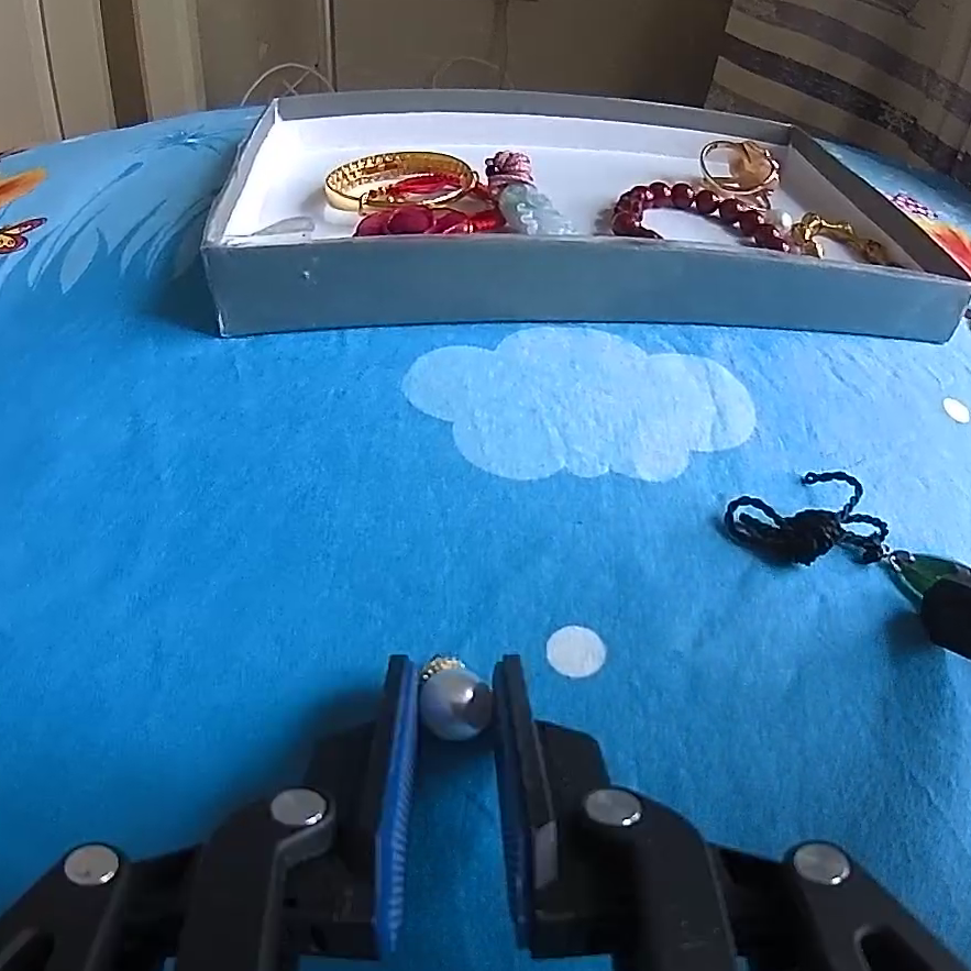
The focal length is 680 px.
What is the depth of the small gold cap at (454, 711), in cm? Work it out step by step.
True span: about 1.5 cm
Edges: (453, 742), (457, 661)
Span in the image = sqrt((457 - 453)^2 + (742 - 661)^2) = 81 px
Depth = focal length * true span / span in the image = 680 * 1.5 / 81 = 12.6 cm
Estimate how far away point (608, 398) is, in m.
0.189
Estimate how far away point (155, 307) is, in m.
0.213
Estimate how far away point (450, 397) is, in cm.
18.7
